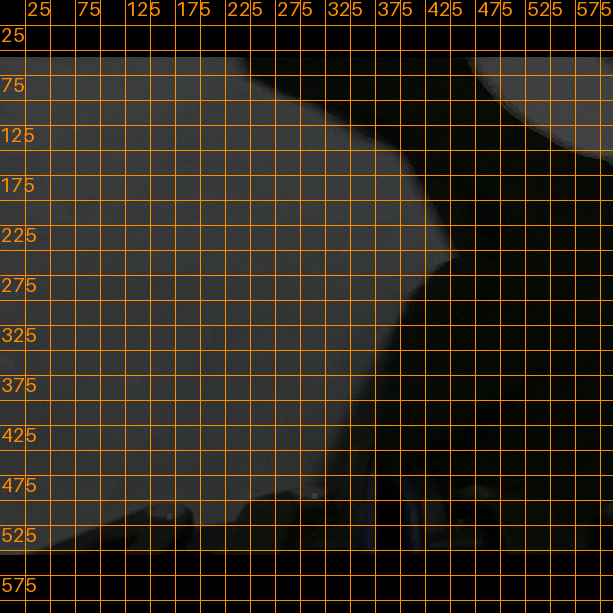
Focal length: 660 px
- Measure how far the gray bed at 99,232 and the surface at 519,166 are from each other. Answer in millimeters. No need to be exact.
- Straight line: 366 mm.
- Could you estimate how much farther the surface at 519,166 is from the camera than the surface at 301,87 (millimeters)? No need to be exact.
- I'd say 106 mm.
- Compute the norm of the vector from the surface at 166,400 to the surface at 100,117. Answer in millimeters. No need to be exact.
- approx 149 mm
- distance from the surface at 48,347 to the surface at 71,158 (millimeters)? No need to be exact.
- 97 mm
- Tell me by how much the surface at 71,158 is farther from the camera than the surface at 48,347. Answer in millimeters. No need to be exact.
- 57 mm farther.
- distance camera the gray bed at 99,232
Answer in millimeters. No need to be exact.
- It's roughly 256 mm from the lens.
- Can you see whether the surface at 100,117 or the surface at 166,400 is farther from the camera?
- The surface at 100,117 is deeper.
